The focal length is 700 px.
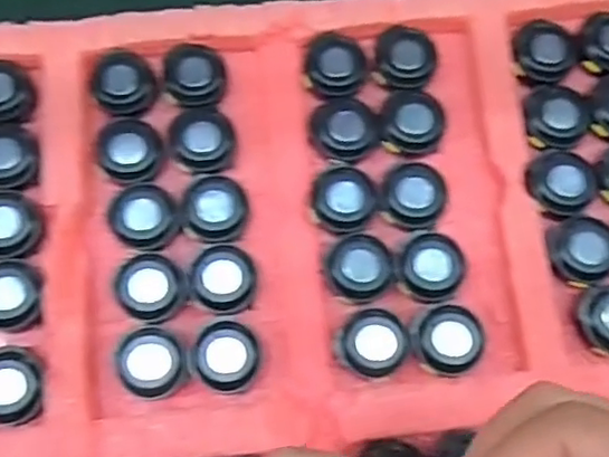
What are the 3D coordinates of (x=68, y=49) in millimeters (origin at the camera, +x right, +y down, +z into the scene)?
(-106, -80, 318)

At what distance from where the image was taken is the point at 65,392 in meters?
0.281

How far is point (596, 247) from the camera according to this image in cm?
29.8

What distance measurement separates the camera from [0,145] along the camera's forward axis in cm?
30.5

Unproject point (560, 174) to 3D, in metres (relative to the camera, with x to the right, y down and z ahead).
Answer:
(0.110, -0.023, 0.303)

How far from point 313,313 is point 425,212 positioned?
64 mm

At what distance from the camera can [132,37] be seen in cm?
32.1

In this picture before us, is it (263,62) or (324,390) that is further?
(263,62)

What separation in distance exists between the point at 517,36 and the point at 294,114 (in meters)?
0.109

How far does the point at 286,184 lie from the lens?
31.2cm

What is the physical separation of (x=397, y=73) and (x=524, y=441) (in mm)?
192

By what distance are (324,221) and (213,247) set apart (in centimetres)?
4.9

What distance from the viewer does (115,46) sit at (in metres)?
0.320

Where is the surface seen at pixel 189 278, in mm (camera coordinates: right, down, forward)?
(-48, 21, 294)

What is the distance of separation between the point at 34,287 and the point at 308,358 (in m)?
0.117

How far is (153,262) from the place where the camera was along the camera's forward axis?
0.293 m

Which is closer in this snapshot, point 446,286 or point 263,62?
point 446,286

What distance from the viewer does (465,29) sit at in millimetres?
327

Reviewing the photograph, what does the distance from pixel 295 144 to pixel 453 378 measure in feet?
0.399

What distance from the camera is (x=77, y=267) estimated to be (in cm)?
29.7
